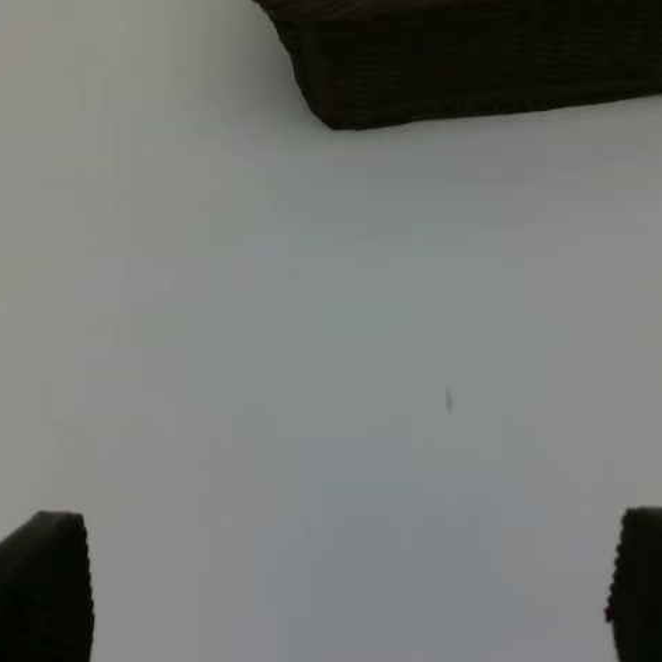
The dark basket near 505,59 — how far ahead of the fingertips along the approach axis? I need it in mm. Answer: 377
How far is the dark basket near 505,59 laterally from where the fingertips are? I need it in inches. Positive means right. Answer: 3.6
